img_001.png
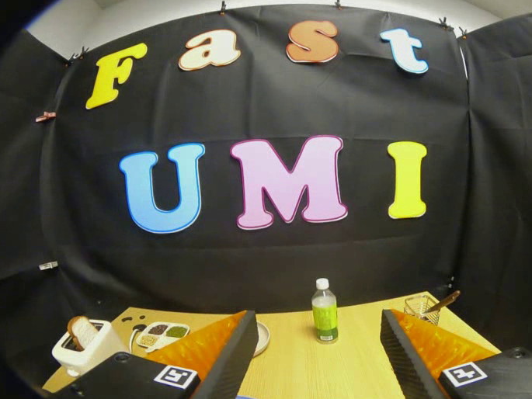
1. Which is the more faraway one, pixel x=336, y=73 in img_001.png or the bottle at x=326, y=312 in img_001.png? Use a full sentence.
Looking at pixel x=336, y=73 in img_001.png and the bottle at x=326, y=312 in img_001.png, the one further back is pixel x=336, y=73 in img_001.png.
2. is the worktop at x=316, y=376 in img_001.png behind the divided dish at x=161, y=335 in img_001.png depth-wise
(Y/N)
N
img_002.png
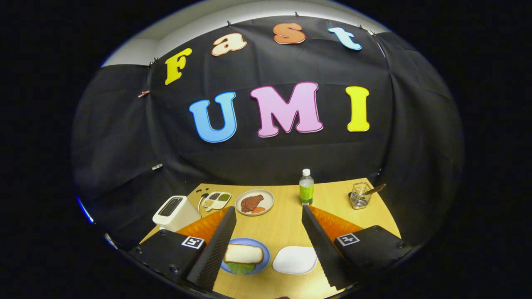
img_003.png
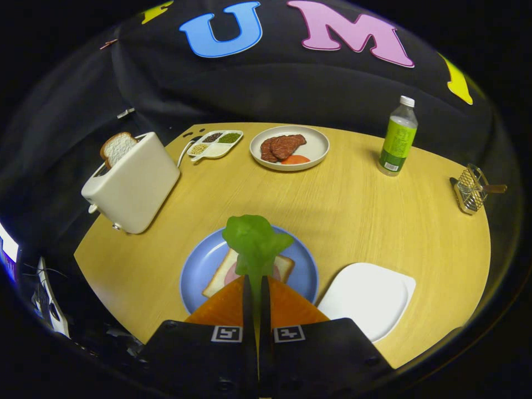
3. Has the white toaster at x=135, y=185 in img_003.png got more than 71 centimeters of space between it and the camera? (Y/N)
N
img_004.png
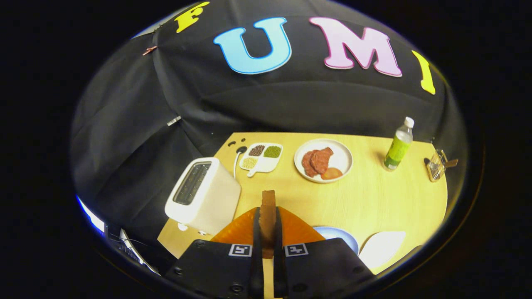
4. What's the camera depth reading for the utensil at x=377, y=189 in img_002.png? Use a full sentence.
The image puts the utensil at x=377, y=189 in img_002.png at a depth of 37.8 centimeters.
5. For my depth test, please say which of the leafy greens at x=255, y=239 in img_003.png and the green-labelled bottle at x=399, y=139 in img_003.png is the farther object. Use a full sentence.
Of the leafy greens at x=255, y=239 in img_003.png and the green-labelled bottle at x=399, y=139 in img_003.png, the more remote from the camera is the green-labelled bottle.
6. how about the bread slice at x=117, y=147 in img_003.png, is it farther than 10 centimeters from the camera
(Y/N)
Y
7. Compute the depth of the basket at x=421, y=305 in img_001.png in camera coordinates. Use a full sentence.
Looking through the camera, the basket at x=421, y=305 in img_001.png is about 55.0 centimeters away.
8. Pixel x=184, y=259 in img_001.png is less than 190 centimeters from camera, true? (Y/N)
Y
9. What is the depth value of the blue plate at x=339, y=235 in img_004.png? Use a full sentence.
The distance from the camera to the blue plate at x=339, y=235 in img_004.png is 24.6 centimeters.
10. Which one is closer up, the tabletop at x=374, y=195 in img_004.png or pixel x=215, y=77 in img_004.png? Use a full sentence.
Measured from the camera, the closer of the tabletop at x=374, y=195 in img_004.png and pixel x=215, y=77 in img_004.png is the tabletop at x=374, y=195 in img_004.png.
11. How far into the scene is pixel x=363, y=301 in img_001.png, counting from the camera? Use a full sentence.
In camera coordinates, pixel x=363, y=301 in img_001.png has a depth of 81.8 centimeters.
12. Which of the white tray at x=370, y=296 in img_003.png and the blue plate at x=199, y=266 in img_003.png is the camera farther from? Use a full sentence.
Of the white tray at x=370, y=296 in img_003.png and the blue plate at x=199, y=266 in img_003.png, the one farther from the camera is the blue plate.
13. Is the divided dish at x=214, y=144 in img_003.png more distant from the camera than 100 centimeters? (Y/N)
N
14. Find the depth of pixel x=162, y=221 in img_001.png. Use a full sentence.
Pixel x=162, y=221 in img_001.png lies at roughly 84.1 centimeters from the camera.
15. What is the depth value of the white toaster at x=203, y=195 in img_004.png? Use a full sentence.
By my estimate, the white toaster at x=203, y=195 in img_004.png is 25.9 centimeters from the camera.
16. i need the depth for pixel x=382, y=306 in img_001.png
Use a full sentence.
Along the camera's viewing axis, pixel x=382, y=306 in img_001.png is 70.8 centimeters out.
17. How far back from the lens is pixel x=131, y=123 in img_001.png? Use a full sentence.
By my estimate, pixel x=131, y=123 in img_001.png is 83.4 centimeters from the camera.
